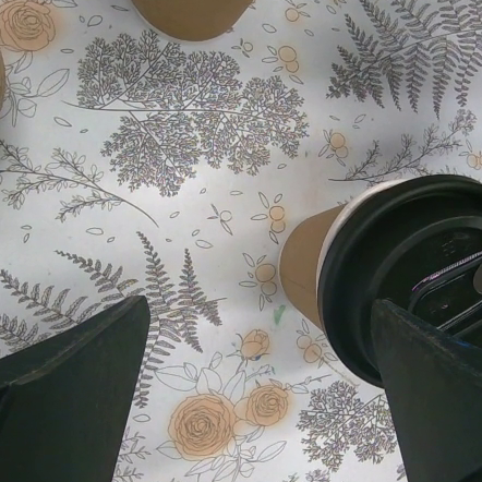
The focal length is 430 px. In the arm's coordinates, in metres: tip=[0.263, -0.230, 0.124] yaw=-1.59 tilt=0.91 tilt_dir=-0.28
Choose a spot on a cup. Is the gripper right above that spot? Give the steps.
Cup: pixel (191, 16)
Where the gripper would land: (202, 287)
Gap right in the image ≈ -0.015 m
Gap up in the image ≈ 0.129 m
Image right, in the arm's axes = (cos(yaw), sin(yaw)) = (cos(-1.59), sin(-1.59)) = (-0.019, -1.000)
Image up, in the arm's axes = (-sin(yaw), cos(yaw)) = (1.000, -0.019)
Move = gap right * image right + gap up * image up = -0.015 * (-0.019, -1.000) + 0.129 * (1.000, -0.019) = (0.129, 0.013) m
New position = tip + move = (0.263, -0.230) + (0.129, 0.013) = (0.392, -0.217) m
Distance to move = sqrt(0.129^2 + 0.013^2) = 0.130 m
Lined up (within 0.02 m)? 0.130 >= 0.02, so no
